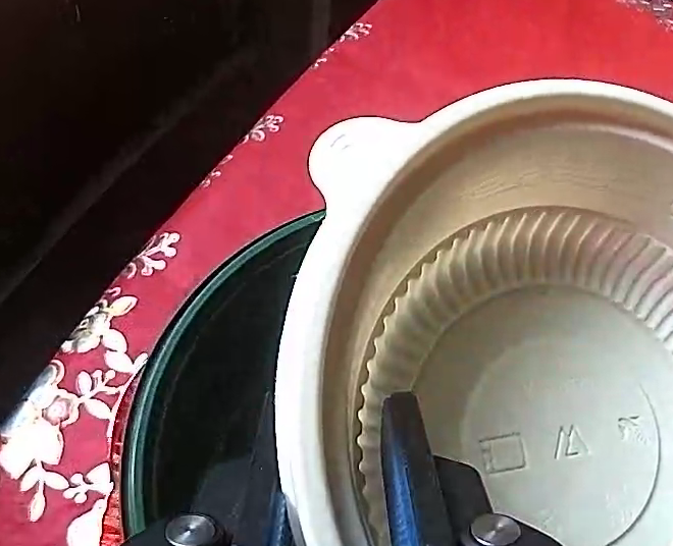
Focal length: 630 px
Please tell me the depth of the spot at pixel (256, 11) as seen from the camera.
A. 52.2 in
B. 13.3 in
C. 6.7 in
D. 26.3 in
D.
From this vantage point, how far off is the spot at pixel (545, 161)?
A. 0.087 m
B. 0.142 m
B.
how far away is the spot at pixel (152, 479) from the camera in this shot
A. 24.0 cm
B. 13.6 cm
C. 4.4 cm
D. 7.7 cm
B.
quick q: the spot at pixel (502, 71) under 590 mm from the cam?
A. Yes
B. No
A.
